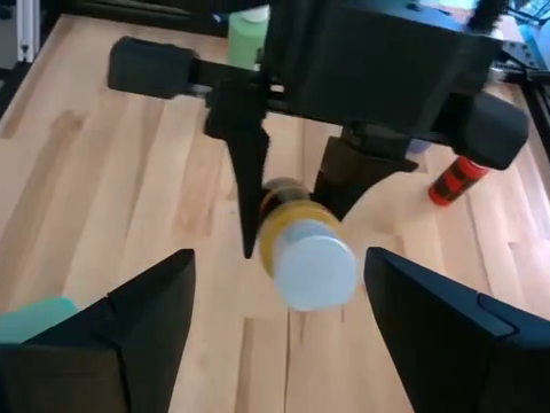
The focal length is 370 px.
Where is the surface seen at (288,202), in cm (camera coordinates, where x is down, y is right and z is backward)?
(-0.2, 0.5, -16.3)

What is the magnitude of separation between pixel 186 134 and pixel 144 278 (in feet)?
1.322

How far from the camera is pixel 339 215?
0.194m

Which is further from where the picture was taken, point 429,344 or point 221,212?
point 221,212

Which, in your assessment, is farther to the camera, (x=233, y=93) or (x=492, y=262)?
(x=492, y=262)

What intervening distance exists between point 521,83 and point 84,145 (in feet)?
2.140

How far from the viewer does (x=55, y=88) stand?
465mm

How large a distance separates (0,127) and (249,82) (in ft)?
1.360

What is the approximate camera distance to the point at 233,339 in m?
0.355

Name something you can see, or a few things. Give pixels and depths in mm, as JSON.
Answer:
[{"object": "red bottle", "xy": [457, 181], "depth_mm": 431}, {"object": "white cap", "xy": [313, 270], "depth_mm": 118}]

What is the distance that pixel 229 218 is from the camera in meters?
0.416

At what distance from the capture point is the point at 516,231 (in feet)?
1.544

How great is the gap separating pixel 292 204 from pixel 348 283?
0.151 ft

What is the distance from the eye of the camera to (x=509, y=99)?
58.9cm

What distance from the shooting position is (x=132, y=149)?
439mm

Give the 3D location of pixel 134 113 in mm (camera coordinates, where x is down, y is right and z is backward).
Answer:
(-119, -180, -466)

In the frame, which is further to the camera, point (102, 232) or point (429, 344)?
point (102, 232)

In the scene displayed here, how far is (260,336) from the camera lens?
36.1 centimetres
